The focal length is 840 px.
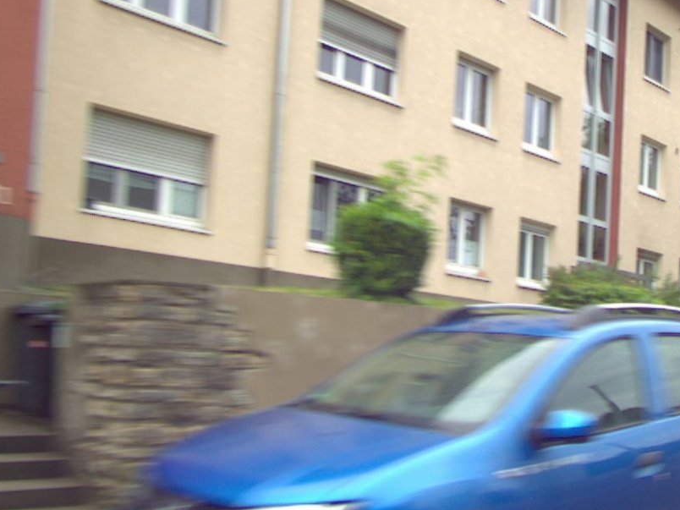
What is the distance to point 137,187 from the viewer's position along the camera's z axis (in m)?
12.8

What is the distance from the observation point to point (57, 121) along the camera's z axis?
11.5 m

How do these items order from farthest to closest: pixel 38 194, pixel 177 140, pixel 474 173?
pixel 474 173, pixel 177 140, pixel 38 194

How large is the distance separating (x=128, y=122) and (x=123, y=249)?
5.77 feet

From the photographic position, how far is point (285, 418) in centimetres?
386

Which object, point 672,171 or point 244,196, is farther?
point 672,171

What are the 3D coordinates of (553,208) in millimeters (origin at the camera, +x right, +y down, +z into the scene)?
(4650, -981, 17970)

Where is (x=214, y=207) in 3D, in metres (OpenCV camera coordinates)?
(-1.83, -0.66, 12.83)

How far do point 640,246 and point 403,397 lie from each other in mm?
17974

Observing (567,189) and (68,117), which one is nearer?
(68,117)

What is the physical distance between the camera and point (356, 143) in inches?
575

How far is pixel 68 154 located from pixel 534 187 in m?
9.75

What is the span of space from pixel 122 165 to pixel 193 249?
1.47 meters

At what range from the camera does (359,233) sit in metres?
7.61

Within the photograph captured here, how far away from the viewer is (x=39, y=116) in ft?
37.2

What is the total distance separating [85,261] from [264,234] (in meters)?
2.83

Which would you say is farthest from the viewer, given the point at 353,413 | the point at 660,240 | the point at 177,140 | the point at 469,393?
the point at 660,240

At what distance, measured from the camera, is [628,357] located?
13.7 ft

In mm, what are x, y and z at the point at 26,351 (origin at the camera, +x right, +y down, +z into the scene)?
(-2928, 889, 8248)

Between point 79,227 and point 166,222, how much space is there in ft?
4.52

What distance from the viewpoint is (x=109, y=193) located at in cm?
1248

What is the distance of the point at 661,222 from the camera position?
20.8m

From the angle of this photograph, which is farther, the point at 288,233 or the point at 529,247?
the point at 529,247
